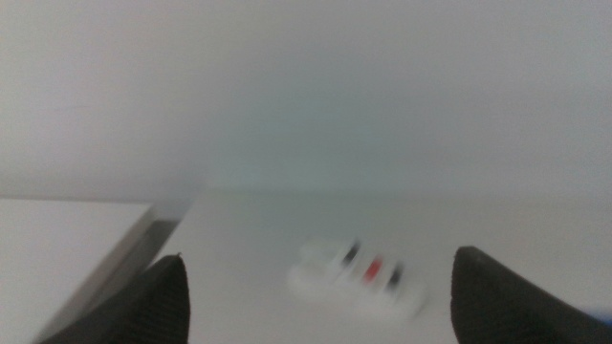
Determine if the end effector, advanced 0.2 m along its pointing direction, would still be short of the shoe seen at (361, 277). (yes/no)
yes
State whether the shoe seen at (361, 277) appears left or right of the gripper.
The shoe seen at (361, 277)? right.
